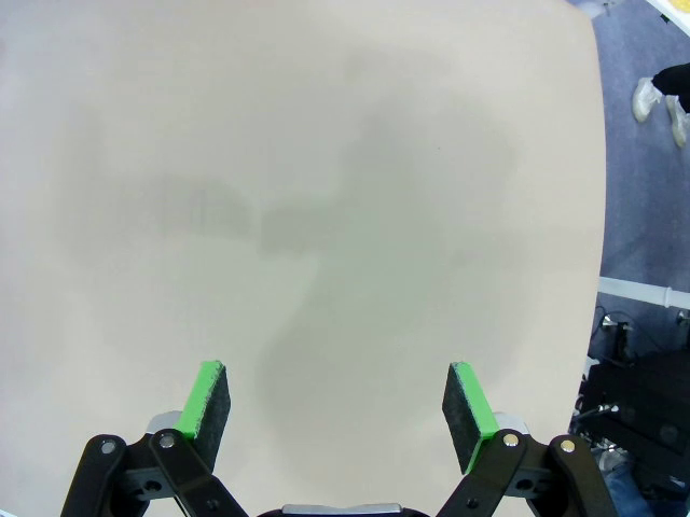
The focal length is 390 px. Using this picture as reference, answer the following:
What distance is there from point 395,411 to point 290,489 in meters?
0.109

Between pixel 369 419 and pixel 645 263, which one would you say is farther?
pixel 645 263

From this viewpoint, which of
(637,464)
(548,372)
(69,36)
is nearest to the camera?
(69,36)

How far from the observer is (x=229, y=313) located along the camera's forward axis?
0.869 feet

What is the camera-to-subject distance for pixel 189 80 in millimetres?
248

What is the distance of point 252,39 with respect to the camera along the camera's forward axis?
0.253 meters

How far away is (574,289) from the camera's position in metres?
0.316

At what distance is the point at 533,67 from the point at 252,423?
0.384 metres

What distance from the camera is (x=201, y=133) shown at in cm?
25.2

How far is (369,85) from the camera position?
270 mm

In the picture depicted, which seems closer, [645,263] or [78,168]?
[78,168]

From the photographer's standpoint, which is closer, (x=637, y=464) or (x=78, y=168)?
(x=78, y=168)

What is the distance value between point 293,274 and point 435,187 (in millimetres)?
122

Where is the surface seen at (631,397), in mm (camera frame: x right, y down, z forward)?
(989, 459, 1045)

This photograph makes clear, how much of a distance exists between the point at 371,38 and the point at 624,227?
5.165 ft

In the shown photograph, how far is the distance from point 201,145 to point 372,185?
126mm

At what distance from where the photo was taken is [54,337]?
0.243 meters

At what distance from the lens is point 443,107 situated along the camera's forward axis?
280 millimetres

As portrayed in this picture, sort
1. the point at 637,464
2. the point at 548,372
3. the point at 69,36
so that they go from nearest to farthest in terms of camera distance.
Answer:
the point at 69,36, the point at 548,372, the point at 637,464

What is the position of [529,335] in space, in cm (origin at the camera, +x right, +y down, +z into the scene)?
(15.9, 6.1, 31.0)

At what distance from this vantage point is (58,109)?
0.760 feet

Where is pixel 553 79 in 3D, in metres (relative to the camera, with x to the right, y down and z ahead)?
(0.192, -0.173, 0.298)

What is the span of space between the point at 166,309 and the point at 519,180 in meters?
0.292
